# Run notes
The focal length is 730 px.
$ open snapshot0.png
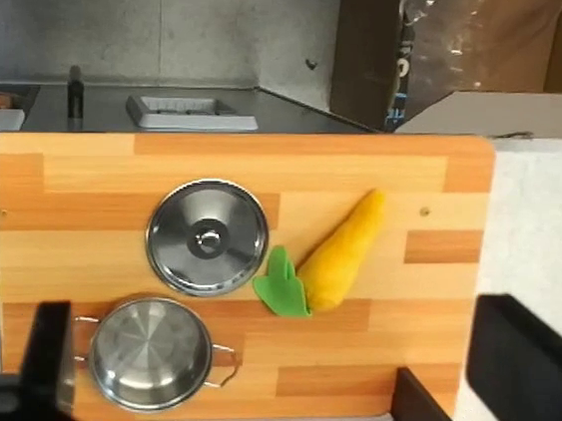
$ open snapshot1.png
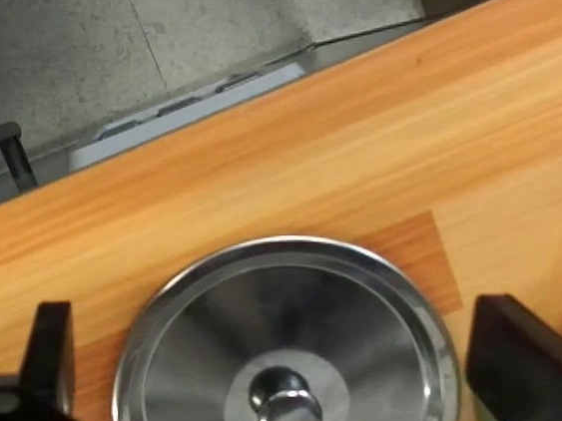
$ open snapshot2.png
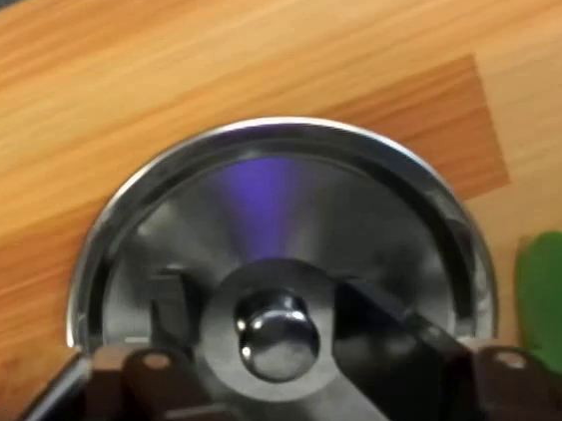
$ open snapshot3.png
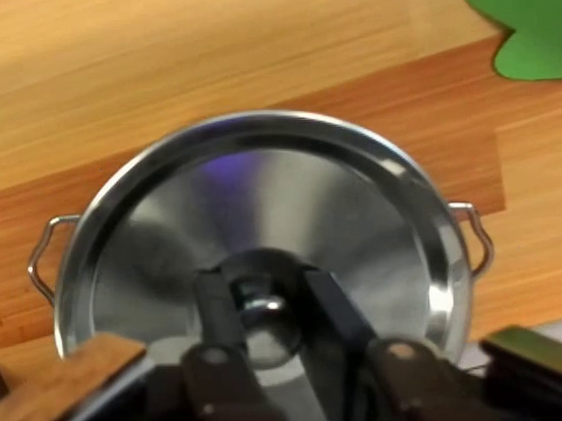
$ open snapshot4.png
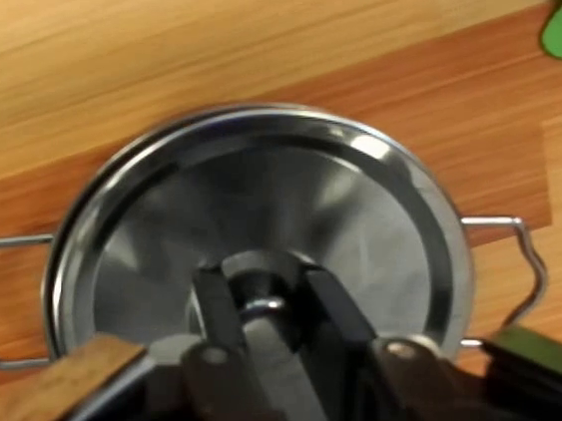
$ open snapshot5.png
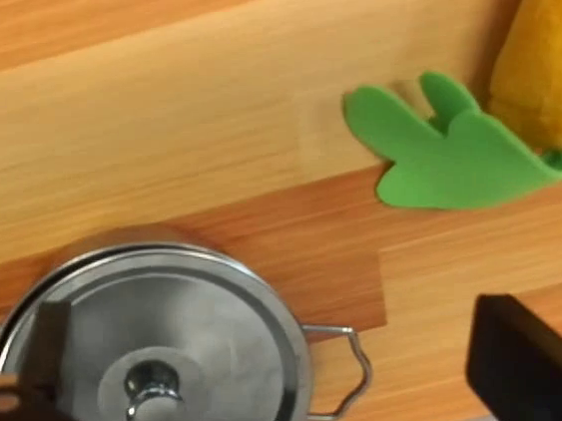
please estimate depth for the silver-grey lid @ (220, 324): ~22.3 cm.
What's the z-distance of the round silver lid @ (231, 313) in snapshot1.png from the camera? ~20.8 cm.
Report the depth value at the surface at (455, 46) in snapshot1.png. ~21.1 cm.
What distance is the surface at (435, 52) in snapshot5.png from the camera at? ~24.1 cm.
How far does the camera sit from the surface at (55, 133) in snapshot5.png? ~22.2 cm.
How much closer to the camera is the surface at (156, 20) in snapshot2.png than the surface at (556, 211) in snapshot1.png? 6.2 cm.
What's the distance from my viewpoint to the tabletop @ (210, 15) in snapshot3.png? ~22.9 cm.
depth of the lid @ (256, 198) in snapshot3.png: ~17.8 cm.
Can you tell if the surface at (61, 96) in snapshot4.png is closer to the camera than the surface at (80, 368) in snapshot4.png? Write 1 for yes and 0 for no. 0
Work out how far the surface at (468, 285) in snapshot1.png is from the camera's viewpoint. ~22.1 cm.
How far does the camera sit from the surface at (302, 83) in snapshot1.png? ~20.6 cm.
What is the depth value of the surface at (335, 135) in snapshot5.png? ~24.4 cm.
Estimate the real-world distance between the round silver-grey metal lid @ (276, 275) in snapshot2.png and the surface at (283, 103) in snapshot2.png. ~3.9 cm.
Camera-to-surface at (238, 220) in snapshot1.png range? ~20.7 cm.
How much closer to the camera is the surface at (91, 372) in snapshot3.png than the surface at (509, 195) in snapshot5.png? 12.9 cm.
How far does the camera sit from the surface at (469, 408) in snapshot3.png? ~10.5 cm.
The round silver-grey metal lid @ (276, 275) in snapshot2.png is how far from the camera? ~17.1 cm.
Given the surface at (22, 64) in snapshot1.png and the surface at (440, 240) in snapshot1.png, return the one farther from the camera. The surface at (22, 64) in snapshot1.png.
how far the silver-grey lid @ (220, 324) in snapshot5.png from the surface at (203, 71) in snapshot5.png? ~7.8 cm.
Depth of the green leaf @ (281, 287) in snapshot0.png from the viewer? ~59.8 cm.
